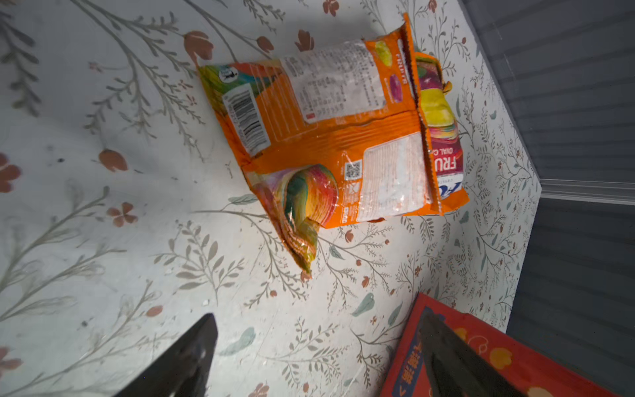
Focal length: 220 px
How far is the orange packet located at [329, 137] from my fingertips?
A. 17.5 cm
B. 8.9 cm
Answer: B
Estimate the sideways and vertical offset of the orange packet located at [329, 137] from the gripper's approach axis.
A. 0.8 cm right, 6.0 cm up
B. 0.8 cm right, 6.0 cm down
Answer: A
